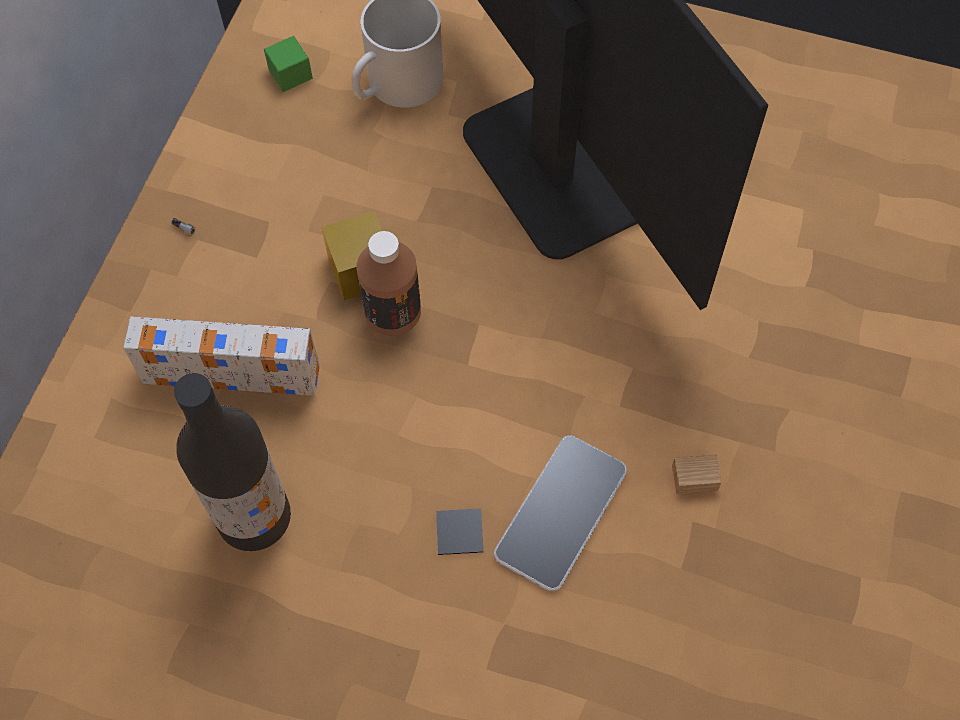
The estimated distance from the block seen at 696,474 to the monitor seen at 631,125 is 0.35 metres.
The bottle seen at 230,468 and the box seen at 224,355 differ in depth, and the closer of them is the bottle.
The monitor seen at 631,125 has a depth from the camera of 1.27 metres.
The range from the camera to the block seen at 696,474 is 1.31 metres.
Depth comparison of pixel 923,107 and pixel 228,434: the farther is pixel 923,107.
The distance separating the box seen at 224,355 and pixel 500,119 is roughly 0.45 metres.
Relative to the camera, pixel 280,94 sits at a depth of 1.56 metres.
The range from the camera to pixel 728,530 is 1.31 metres.
